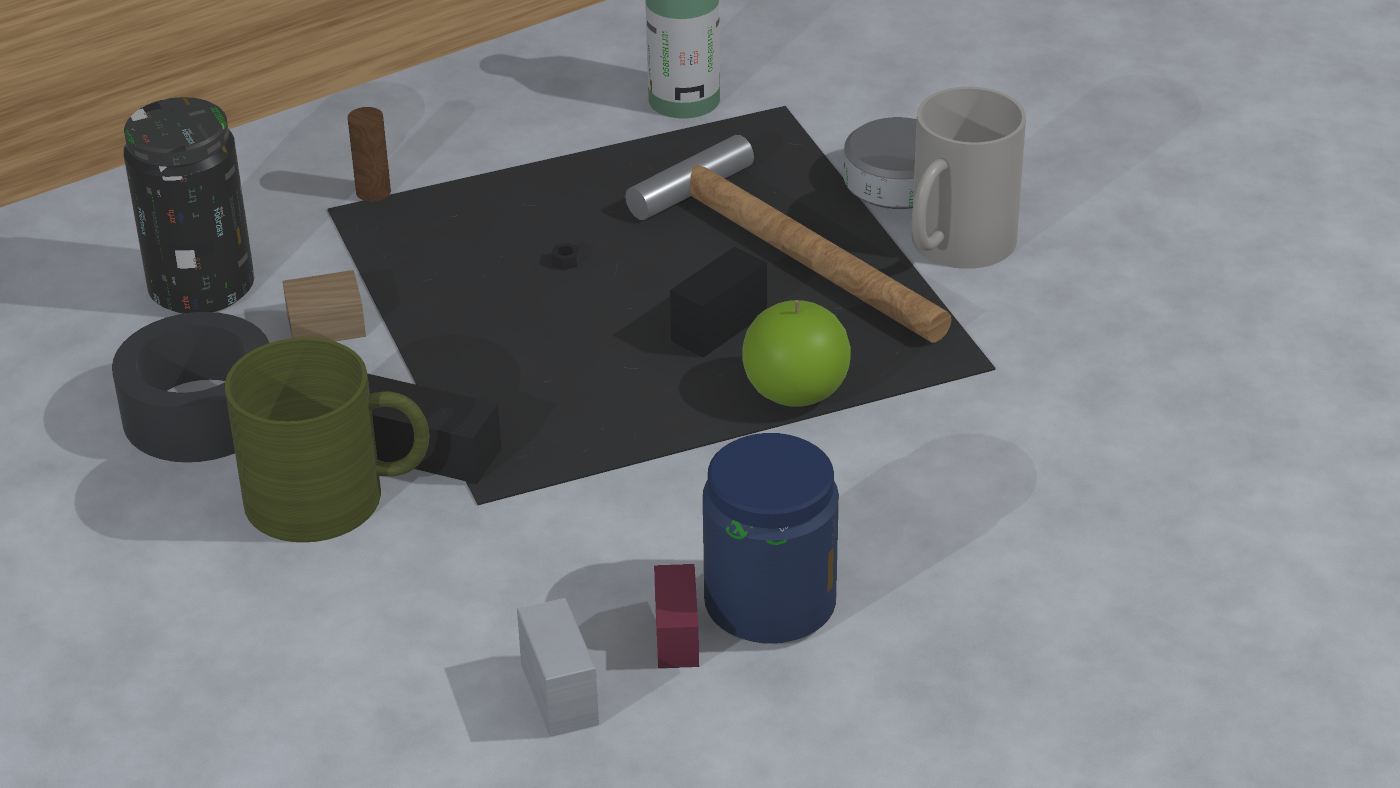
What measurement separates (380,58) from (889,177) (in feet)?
1.63

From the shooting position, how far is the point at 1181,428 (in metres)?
1.80

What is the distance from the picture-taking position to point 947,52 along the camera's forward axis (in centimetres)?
220.4

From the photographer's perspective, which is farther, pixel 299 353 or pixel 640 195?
pixel 640 195

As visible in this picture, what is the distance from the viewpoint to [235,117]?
7.167 ft

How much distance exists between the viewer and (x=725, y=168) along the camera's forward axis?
203.7 cm

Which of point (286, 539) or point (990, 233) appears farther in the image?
point (990, 233)

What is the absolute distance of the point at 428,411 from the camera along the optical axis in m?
1.76

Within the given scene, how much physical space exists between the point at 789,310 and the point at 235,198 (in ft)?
1.36

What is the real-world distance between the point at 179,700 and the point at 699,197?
2.024 ft

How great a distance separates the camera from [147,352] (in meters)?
1.82

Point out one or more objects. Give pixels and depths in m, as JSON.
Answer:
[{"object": "cylinder", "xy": [369, 153], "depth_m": 2.009}, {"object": "hammer", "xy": [782, 232], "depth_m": 1.957}]

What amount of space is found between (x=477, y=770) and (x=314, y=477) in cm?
24.5

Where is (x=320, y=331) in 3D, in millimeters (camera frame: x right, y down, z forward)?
(-274, -45, 1888)

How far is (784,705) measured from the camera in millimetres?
1599

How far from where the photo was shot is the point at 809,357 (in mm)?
1781

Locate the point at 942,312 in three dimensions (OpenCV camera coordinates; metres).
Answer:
(0.173, -0.058, 1.869)

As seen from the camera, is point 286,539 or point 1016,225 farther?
point 1016,225
